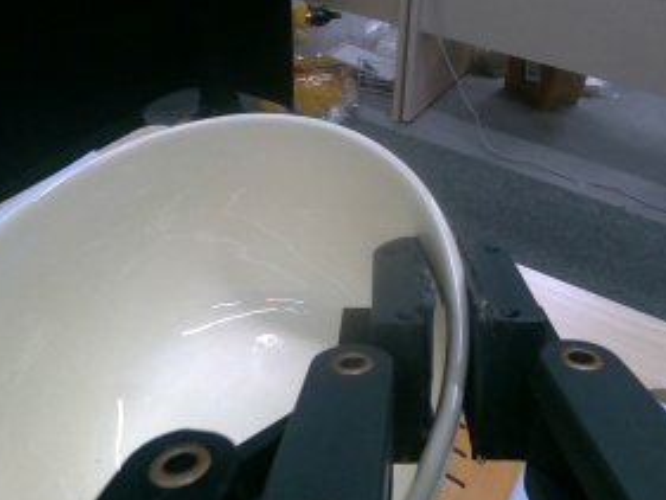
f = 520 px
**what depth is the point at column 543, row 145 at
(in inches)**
66.1

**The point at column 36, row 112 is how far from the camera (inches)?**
45.3

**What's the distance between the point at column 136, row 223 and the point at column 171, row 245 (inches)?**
0.5

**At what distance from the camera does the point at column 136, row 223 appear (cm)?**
13.5

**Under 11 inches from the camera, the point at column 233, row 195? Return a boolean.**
true

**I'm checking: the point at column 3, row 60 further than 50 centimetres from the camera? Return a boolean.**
true

